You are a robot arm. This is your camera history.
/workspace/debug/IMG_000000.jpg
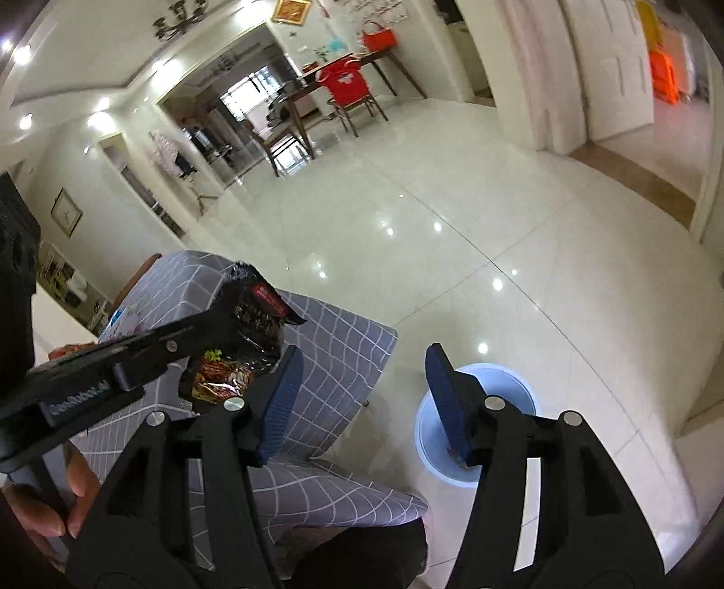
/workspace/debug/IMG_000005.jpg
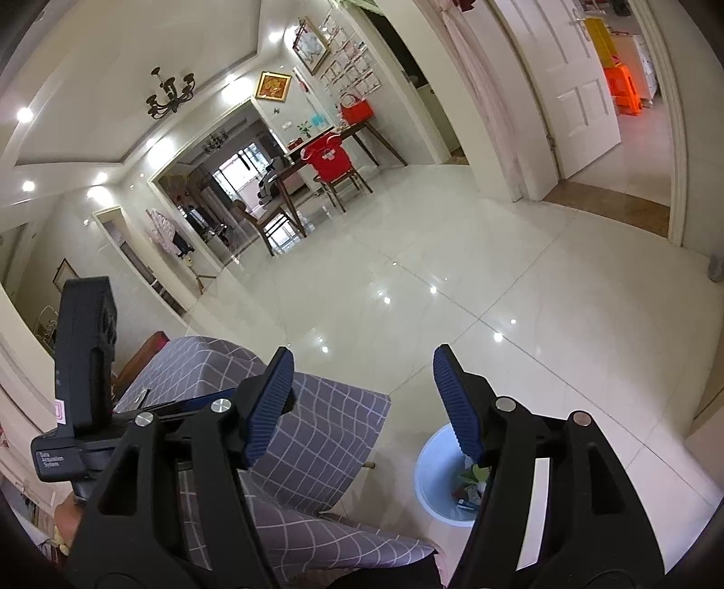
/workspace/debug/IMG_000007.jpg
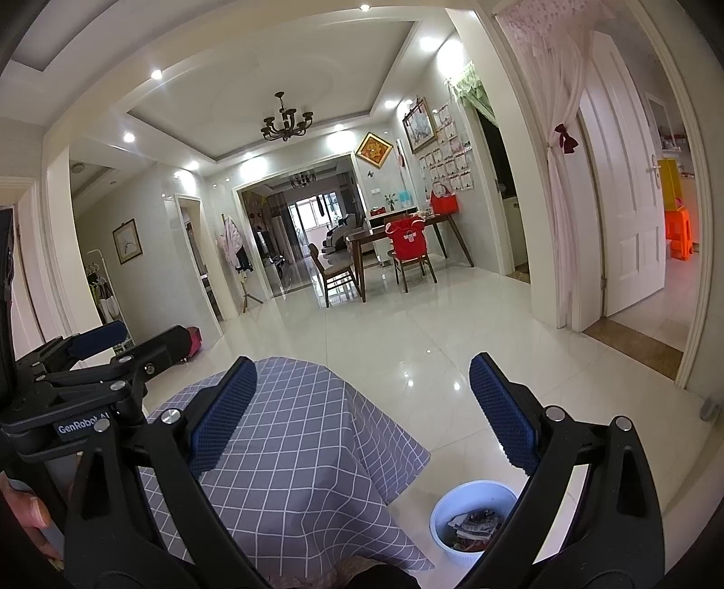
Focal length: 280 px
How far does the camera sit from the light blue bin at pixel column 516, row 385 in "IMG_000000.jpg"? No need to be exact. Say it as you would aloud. forty-seven centimetres
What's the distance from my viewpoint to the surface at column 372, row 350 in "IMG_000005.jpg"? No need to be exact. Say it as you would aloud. one hundred twenty-one centimetres
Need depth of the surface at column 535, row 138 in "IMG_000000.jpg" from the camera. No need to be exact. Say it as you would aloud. one hundred fifteen centimetres
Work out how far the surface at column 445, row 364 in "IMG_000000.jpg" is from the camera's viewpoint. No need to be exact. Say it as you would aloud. ten centimetres
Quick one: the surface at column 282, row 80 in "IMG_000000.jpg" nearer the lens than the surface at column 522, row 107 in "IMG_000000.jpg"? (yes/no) no
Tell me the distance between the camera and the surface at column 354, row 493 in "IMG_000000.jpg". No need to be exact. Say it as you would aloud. twenty-eight centimetres
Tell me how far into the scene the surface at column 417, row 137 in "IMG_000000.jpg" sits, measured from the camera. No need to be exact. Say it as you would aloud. one hundred ninety-four centimetres
